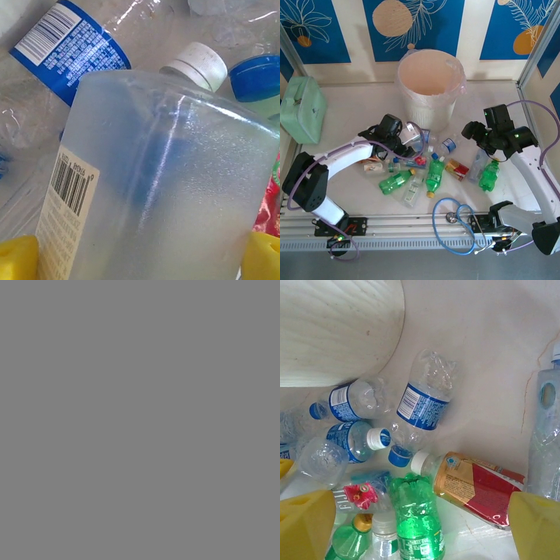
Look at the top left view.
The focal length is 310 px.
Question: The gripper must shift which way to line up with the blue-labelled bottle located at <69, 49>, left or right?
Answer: left

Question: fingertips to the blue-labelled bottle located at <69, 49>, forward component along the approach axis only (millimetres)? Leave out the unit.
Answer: 86

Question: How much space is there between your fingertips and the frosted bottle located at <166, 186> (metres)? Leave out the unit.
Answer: 0.032

